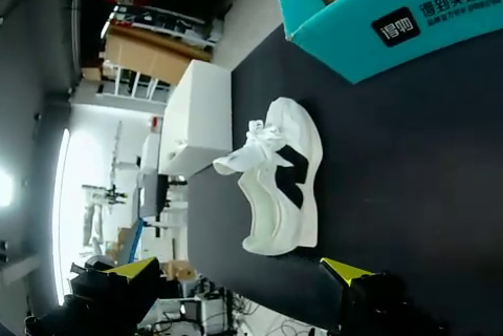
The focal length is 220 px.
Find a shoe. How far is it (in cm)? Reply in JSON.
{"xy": [279, 156], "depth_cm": 35.7}
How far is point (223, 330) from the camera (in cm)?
184.0
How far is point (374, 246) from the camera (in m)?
0.266
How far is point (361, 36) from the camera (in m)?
0.200
